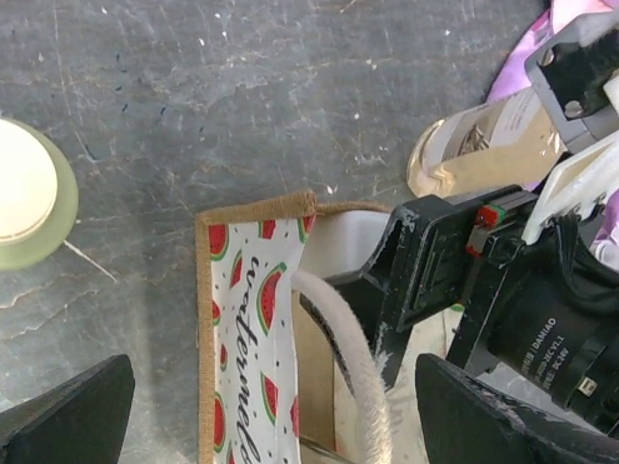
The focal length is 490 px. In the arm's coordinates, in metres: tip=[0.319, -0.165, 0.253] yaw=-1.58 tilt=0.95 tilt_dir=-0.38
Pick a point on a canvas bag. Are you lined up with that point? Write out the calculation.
Canvas bag: at (250, 244)
Spot straight below the gripper: (125, 321)
Offset right in the picture ≈ 0.064 m
Offset up in the picture ≈ 0.053 m
Picture right, in the arm's axes = (cos(yaw), sin(yaw)) = (cos(-1.58), sin(-1.58)) = (-0.009, -1.000)
Picture up, in the arm's axes = (-sin(yaw), cos(yaw)) = (1.000, -0.009)
Move = offset right × picture right + offset up × picture up = 0.064 × (-0.009, -1.000) + 0.053 × (1.000, -0.009) = (0.052, -0.064) m
Target = tip + move = (0.319, -0.165) + (0.052, -0.064) = (0.371, -0.229) m
Distance to move = √(0.052² + (-0.064)²) = 0.082 m
Lined up (within 0.02 m)? 0.082 ≥ 0.02, so no
